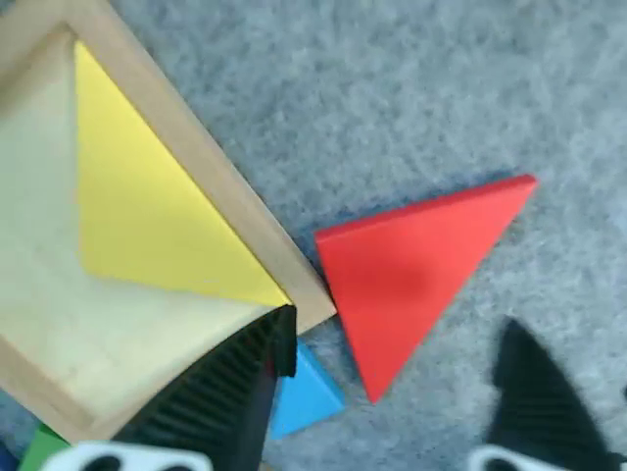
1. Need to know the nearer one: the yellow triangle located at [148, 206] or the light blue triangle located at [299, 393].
yellow triangle
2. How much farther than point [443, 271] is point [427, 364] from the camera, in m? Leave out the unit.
0.026
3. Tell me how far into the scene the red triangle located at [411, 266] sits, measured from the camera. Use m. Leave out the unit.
0.139
